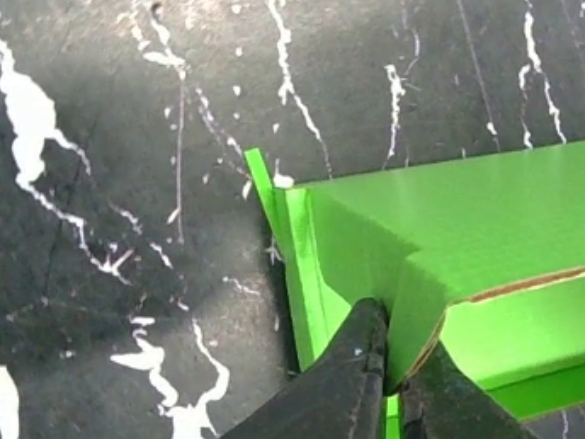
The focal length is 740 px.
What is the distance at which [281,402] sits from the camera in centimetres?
9.2

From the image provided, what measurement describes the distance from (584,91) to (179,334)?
15.1 centimetres

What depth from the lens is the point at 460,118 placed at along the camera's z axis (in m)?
0.23

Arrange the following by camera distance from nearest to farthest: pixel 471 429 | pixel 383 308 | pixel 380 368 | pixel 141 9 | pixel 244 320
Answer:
1. pixel 471 429
2. pixel 380 368
3. pixel 383 308
4. pixel 141 9
5. pixel 244 320

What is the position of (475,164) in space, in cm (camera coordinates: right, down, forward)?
(5.5, -1.6, 21.4)

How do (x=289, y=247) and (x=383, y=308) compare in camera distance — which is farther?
(x=289, y=247)

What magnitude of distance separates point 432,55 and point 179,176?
0.08 m

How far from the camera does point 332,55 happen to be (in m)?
0.21

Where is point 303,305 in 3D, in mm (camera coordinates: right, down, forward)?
(4, 24, 208)

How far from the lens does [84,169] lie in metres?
0.20

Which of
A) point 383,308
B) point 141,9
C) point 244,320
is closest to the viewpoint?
point 383,308

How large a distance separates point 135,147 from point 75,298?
1.72 inches

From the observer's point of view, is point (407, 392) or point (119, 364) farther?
point (119, 364)

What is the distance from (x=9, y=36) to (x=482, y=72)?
0.435 feet

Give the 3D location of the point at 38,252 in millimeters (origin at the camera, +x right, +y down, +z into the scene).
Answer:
(-65, 9, 204)

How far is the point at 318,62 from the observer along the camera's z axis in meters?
0.21

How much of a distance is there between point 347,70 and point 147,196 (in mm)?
67

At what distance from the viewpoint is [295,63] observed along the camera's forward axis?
0.21 metres

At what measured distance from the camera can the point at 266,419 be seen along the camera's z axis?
8.7 centimetres

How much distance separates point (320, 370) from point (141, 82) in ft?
0.40

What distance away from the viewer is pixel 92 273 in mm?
208

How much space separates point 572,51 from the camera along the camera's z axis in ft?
0.76

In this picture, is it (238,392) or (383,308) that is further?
(238,392)
